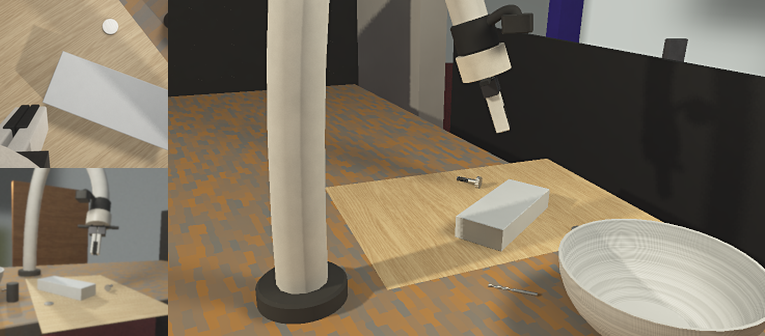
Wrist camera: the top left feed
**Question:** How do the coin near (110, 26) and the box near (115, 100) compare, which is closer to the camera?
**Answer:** The box

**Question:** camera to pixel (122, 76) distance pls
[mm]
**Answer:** 224mm

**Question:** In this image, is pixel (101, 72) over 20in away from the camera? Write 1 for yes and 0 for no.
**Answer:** 0

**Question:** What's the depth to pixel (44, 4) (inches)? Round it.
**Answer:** 10in

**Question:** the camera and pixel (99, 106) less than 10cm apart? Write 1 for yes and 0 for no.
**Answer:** 0

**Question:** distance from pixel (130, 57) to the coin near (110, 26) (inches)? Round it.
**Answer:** 2in

